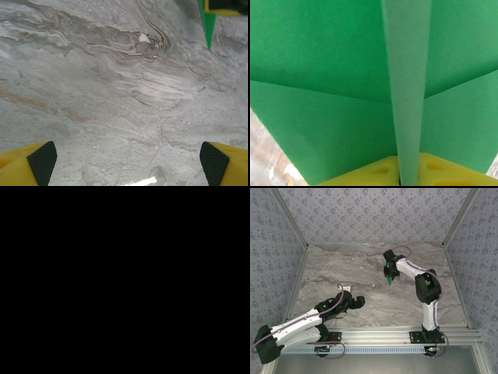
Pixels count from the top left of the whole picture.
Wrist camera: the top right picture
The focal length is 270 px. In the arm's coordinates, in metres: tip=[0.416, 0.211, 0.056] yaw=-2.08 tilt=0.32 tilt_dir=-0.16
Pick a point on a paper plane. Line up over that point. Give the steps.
Paper plane: pixel (322, 39)
Spot straight below the gripper: (416, 124)
Gap right in the picture: about -0.025 m
Gap up in the picture: about 0.045 m
Picture right, in the arm's axes = (cos(yaw), sin(yaw)) = (cos(-2.08), sin(-2.08)) = (-0.487, -0.873)
Picture up, in the arm's axes = (-sin(yaw), cos(yaw)) = (0.873, -0.487)
Move = gap right * picture right + gap up * picture up = -0.025 * (-0.487, -0.873) + 0.045 * (0.873, -0.487) = (0.051, 0.000) m
Target = tip + move = (0.416, 0.211) + (0.051, 0.000) = (0.467, 0.211) m
Length of the move = sqrt(0.051^2 + 0.000^2) = 0.051 m
Lined up already (within 0.02 m)? 0.051 >= 0.02, so no
